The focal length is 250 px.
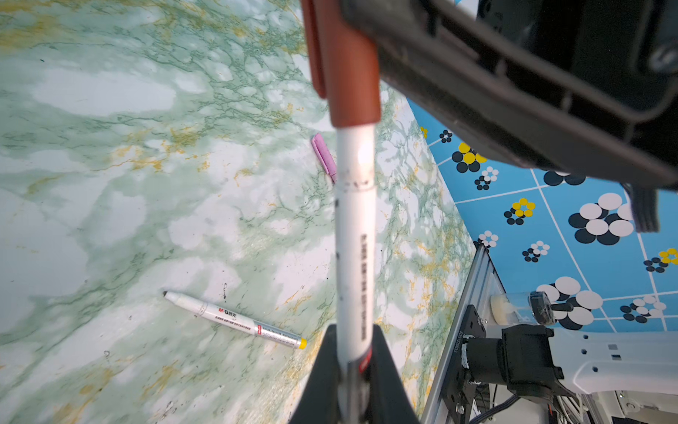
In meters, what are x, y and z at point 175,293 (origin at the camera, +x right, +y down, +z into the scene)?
(-0.121, 0.056, 0.198)

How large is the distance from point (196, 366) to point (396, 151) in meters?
0.425

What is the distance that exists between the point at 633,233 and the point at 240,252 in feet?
2.415

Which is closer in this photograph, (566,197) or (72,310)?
(72,310)

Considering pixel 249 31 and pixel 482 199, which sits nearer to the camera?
pixel 249 31

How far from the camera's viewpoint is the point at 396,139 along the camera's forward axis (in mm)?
500

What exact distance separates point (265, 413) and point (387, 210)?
0.948 ft

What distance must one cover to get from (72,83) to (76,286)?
0.449ft

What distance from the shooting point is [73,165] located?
0.592ft

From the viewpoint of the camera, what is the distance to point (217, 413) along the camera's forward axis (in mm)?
201

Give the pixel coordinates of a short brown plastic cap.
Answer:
(347,65)

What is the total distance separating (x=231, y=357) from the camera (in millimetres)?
216

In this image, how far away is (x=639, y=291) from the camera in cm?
51.1

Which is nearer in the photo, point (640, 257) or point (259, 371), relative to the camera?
point (259, 371)

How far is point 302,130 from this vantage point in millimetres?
331

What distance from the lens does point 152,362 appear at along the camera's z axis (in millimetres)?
185

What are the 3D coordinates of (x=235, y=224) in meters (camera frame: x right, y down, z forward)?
(-0.097, 0.009, 0.243)

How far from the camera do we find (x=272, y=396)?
230 mm
